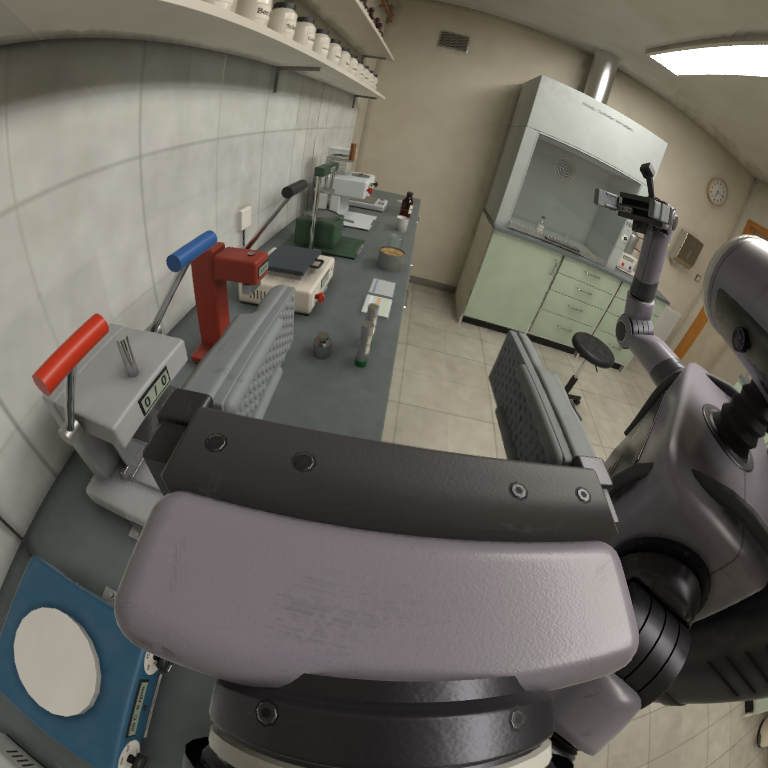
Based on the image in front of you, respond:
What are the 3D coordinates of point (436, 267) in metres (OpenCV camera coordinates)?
(0.492, -1.091, 3.072)

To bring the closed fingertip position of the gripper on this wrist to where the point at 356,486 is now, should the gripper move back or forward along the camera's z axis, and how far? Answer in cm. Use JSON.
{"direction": "back", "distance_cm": 9.2}

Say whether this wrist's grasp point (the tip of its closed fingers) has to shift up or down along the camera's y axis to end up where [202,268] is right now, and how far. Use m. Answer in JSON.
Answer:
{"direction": "up", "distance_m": 0.203}

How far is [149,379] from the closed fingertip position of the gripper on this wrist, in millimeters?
357

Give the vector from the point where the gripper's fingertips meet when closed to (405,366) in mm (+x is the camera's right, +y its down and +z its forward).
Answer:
(136, -93, 2122)

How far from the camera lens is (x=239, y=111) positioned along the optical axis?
70.1 centimetres

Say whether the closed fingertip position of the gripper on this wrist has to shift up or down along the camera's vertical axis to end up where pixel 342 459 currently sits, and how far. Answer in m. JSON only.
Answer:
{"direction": "down", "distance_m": 0.037}

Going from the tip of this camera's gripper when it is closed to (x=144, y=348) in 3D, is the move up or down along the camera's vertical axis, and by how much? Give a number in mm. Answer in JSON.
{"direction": "up", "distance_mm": 26}

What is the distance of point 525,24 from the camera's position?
1.429 metres

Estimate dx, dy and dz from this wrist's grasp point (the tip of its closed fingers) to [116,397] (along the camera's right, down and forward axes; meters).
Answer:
(-0.323, 0.038, 0.170)

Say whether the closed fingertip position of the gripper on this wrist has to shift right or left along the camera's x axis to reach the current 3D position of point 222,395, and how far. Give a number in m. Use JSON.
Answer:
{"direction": "left", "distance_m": 0.049}

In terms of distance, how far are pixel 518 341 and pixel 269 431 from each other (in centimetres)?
11.3

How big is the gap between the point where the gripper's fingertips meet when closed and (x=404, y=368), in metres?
2.111

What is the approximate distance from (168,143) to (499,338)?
8.873 ft

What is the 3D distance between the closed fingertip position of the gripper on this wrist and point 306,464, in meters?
0.100

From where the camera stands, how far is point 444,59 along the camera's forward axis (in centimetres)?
179.2

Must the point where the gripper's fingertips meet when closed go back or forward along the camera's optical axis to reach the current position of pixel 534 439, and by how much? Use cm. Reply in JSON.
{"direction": "back", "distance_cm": 4.3}

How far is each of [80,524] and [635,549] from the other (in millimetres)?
756

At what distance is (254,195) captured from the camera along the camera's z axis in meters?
1.014

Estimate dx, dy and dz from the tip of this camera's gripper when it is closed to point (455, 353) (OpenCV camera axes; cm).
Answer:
(52.1, -20.3, 234.5)
